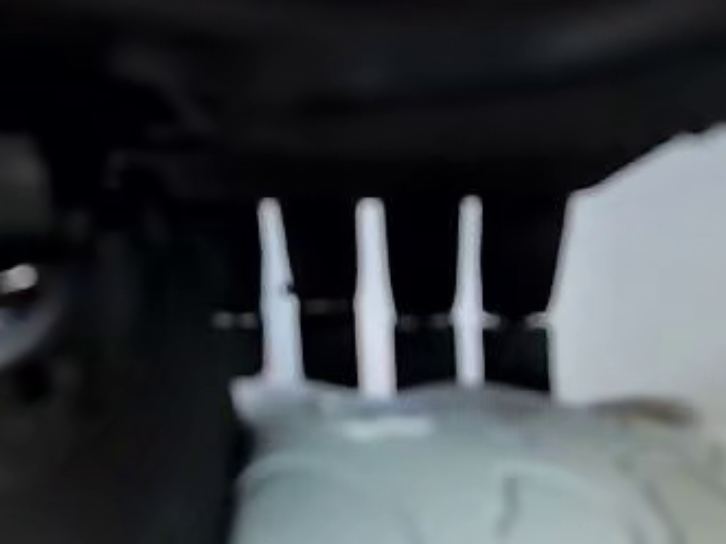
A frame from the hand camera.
### Compare the depth of point (547, 444) and point (275, 224); which is closer to the camera?
A. point (547, 444)
B. point (275, 224)
A

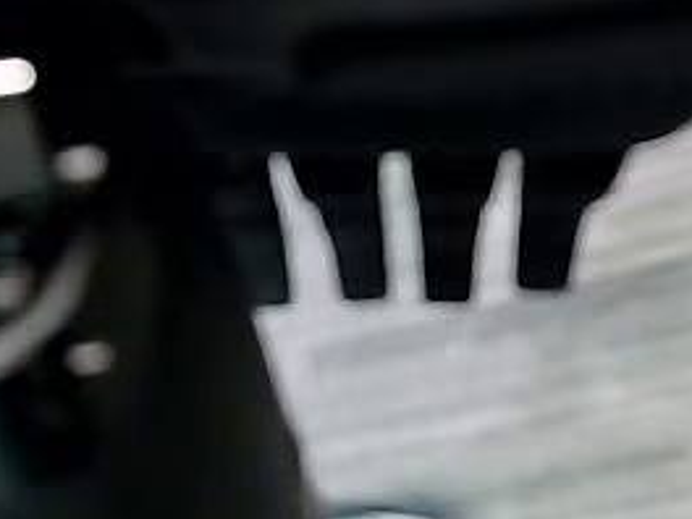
### Compare the depth of point (221, 323) and point (549, 245); which is closer to the camera?
A. point (221, 323)
B. point (549, 245)
A

